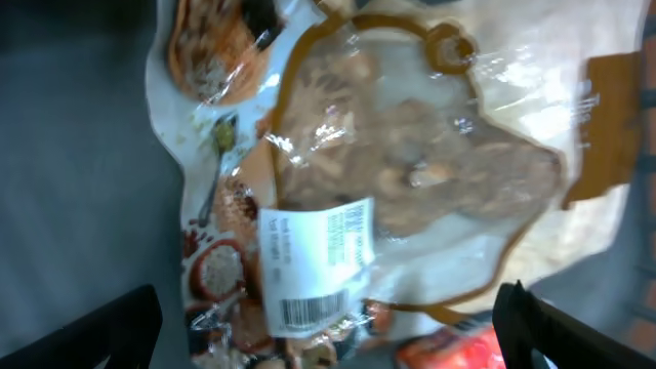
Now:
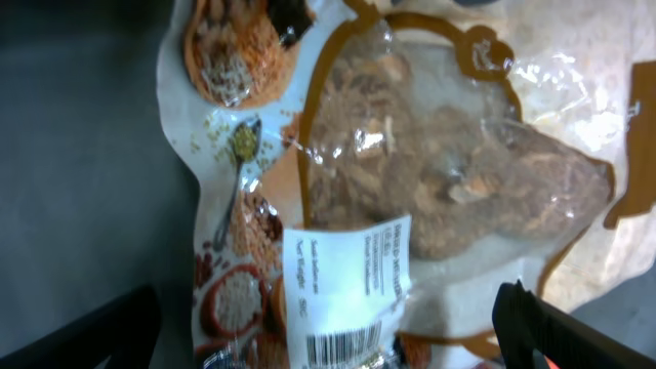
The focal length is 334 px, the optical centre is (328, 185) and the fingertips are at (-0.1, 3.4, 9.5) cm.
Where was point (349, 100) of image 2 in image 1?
[314, 97]
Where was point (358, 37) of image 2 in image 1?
[324, 39]
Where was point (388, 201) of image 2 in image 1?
[350, 185]
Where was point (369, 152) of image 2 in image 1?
[332, 142]
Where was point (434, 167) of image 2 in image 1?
[395, 155]
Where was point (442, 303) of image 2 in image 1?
[406, 275]
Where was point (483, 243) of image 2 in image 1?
[443, 222]
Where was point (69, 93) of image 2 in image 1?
[69, 89]
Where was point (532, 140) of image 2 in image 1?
[488, 130]
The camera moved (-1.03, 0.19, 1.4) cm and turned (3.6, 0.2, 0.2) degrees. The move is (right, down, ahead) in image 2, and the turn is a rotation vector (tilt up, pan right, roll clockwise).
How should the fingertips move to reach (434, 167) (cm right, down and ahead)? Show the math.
In image 1: (395, 155)
Lens distortion: small
Without the rotation = (395, 155) rotated by (-3.6, -0.2, -0.2) degrees = (393, 176)
Shift in x = 393 - 434 = -41 px
Pixels from centre = 393 - 328 = 65 px
Depth = (focal length * move right - pixels from centre * move ahead) / shift = (334 * (-1.03) - 65 * 1.4) / (-41) = (-344.02 - 91) / (-41) = -435.02 / (-41) = 10.6 cm
Right of the camera = (x - centre x) * depth / focal length = (434 - 328) * 10.6 / 334 = 3.4 cm
Down from the camera = (y - centre y) * depth / focal length = (167 - 185) * 10.6 / 334 = -0.6 cm
From the fingertips = (right, down, depth) - fingertips = (3.4, -0.6, 10.6) - (-0.1, 3.4, 9.5) = (3.5, -4.0, 1.1) cm
Is that point where the fingertips would close? no
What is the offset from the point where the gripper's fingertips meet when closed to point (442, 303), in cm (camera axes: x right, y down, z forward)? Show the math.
In image 1: (406, 275)
Lens distortion: small
Without the rotation = (406, 275) rotated by (-3.6, -0.2, -0.2) degrees = (407, 298)
Shift in x = 407 - 442 = -35 px
Pixels from centre = 407 - 328 = 79 px
Depth = (focal length * move right - pixels from centre * move ahead) / shift = (334 * (-1.03) - 79 * 1.4) / (-35) = (-344.02 - 110.6) / (-35) = -454.62 / (-35) = 13.0 cm
Right of the camera = (x - centre x) * depth / focal length = (442 - 328) * 13.0 / 334 = 4.4 cm
Down from the camera = (y - centre y) * depth / focal length = (303 - 185) * 13.0 / 334 = 4.6 cm
From the fingertips = (right, down, depth) - fingertips = (4.4, 4.6, 13.0) - (-0.1, 3.4, 9.5) = (4.5, 1.2, 3.5) cm
Is that point where the fingertips would close? no
